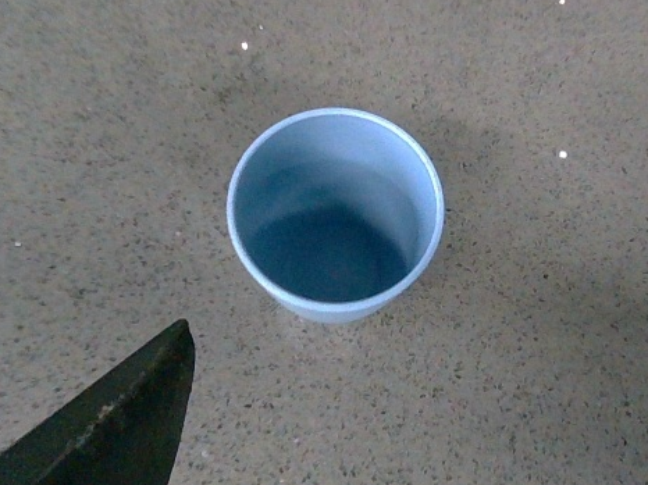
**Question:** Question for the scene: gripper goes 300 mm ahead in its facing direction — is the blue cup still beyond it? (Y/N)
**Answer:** N

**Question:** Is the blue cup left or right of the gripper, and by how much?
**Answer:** 24 mm left

